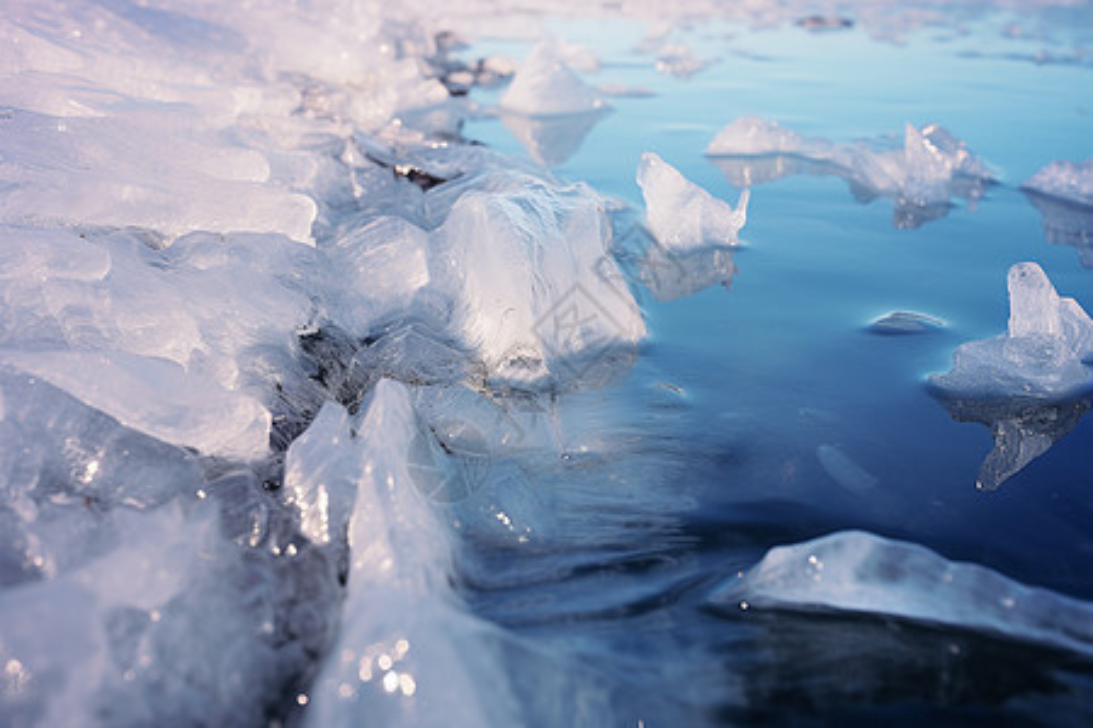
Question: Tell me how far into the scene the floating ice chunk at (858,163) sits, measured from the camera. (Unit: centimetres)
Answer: 140.5 centimetres

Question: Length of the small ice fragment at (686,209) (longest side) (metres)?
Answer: 0.126 metres

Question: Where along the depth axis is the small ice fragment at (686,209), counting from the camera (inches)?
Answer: 46.6 inches

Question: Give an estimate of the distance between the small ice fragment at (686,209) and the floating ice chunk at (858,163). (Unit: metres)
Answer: 0.351 metres

